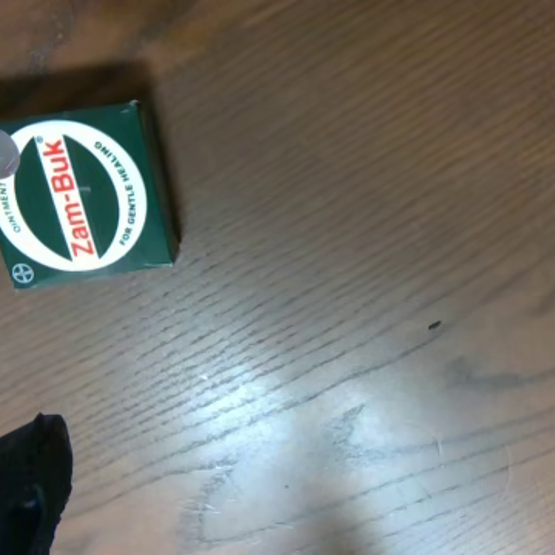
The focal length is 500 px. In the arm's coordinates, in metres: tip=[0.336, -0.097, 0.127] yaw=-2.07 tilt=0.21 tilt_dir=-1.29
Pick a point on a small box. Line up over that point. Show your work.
Small box: at (79, 208)
Where the gripper would land: (272, 266)
Error right in the picture ≈ -0.072 m
Error up in the picture ≈ 0.031 m
Picture right, in the arm's axes = (cos(yaw), sin(yaw)) = (cos(-2.07), sin(-2.07)) = (-0.479, -0.878)
Picture up, in the arm's axes = (-sin(yaw), cos(yaw)) = (0.878, -0.479)
Move = error right × picture right + error up × picture up = -0.072 × (-0.479, -0.878) + 0.031 × (0.878, -0.479) = (0.062, 0.048) m
Goal = tip + move = (0.336, -0.097) + (0.062, 0.048) = (0.398, -0.049) m
Length of the move = √(0.062² + 0.048²) = 0.078 m
Already lined up (within 0.02 m)? 0.078 ≥ 0.02, so no
